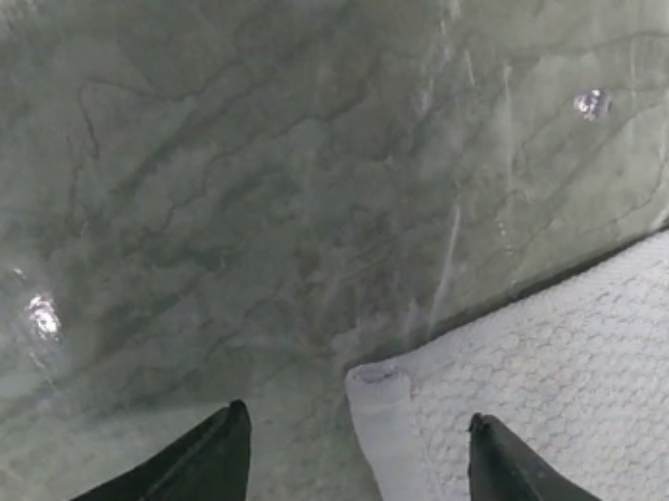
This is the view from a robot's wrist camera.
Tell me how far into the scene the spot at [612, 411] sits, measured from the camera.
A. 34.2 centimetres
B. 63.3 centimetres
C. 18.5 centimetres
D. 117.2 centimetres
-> C. 18.5 centimetres
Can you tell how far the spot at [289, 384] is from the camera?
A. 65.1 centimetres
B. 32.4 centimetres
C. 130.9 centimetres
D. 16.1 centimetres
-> D. 16.1 centimetres
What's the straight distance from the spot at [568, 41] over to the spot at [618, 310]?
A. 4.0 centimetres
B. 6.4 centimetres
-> B. 6.4 centimetres
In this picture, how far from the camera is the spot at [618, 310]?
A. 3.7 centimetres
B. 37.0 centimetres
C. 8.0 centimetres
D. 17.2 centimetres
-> D. 17.2 centimetres
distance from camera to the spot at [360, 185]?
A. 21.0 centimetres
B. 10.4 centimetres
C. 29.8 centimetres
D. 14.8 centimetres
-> D. 14.8 centimetres
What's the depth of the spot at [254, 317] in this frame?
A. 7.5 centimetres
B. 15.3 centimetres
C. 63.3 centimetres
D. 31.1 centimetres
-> B. 15.3 centimetres
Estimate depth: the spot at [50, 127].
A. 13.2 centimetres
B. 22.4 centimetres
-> A. 13.2 centimetres
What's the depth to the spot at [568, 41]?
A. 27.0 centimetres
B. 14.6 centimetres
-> B. 14.6 centimetres
